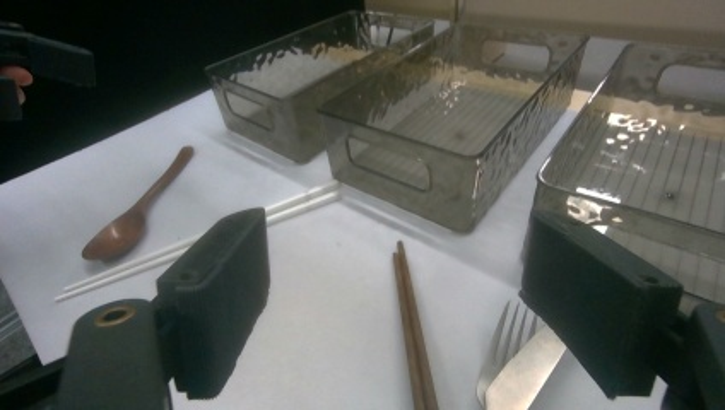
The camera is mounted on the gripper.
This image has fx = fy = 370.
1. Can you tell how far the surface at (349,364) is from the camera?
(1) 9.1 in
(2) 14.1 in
(1) 9.1 in
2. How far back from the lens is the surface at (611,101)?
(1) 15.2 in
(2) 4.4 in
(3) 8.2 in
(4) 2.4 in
(1) 15.2 in
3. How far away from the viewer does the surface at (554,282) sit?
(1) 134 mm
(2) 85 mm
(2) 85 mm
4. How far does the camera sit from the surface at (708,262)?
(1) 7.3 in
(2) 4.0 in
(1) 7.3 in
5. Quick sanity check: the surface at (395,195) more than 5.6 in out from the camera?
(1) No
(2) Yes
(2) Yes
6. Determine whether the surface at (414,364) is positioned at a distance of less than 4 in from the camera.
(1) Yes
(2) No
(2) No
